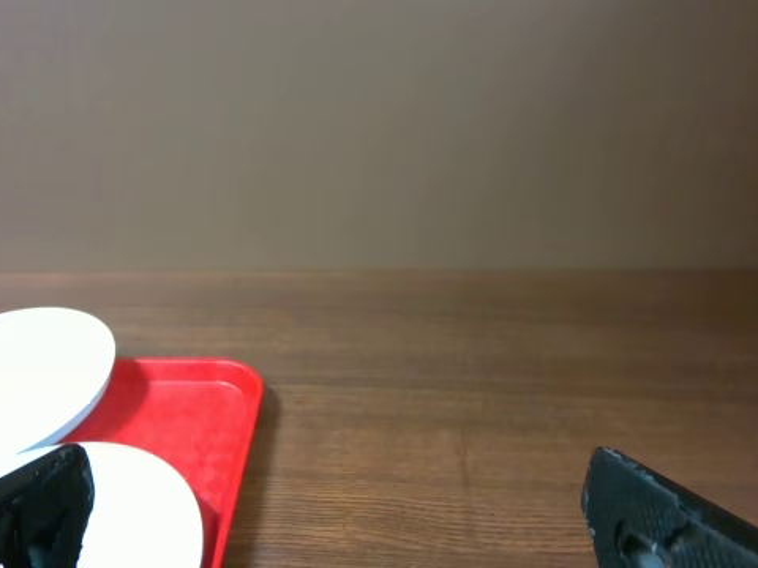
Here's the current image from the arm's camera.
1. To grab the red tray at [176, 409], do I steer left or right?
Left
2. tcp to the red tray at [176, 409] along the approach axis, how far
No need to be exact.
24cm
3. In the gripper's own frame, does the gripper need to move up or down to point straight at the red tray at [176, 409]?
Down
